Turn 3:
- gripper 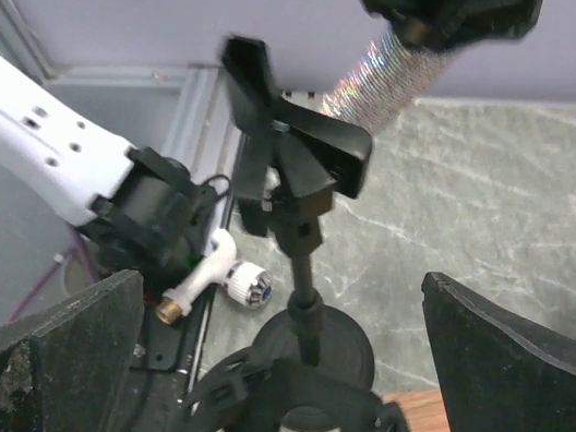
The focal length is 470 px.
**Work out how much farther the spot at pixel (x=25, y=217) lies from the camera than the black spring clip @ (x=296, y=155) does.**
roughly 14.2 inches

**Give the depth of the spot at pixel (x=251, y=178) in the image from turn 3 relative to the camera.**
roughly 6.2 inches

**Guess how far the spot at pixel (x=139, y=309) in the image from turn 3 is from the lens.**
roughly 5.8 inches

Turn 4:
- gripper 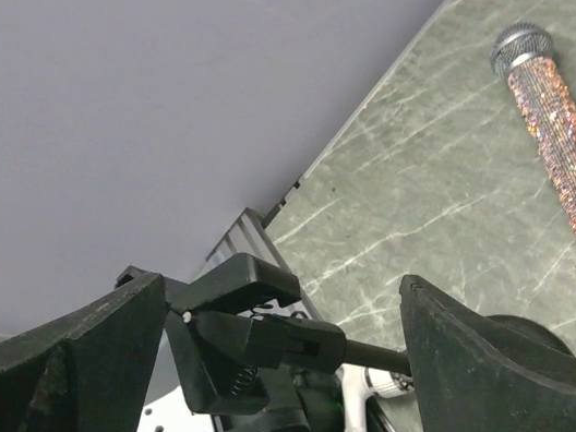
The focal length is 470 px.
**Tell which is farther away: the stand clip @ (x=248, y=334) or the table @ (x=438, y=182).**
the table

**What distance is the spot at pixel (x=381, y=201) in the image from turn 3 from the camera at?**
roughly 19.8 inches

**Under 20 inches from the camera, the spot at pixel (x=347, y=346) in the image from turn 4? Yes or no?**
yes

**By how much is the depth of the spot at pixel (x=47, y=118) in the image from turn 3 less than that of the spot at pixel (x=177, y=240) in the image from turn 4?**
12.0 inches

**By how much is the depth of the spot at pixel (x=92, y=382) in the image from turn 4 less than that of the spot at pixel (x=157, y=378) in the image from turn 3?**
12.7 inches

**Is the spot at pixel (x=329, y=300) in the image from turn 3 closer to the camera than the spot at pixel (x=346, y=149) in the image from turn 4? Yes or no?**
yes

